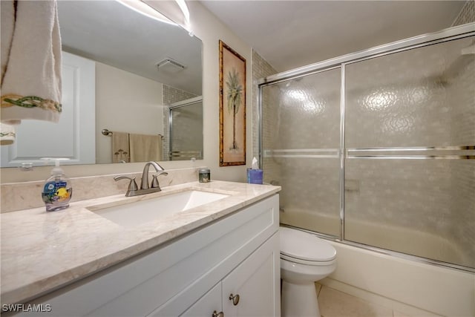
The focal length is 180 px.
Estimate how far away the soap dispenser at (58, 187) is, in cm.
58.4
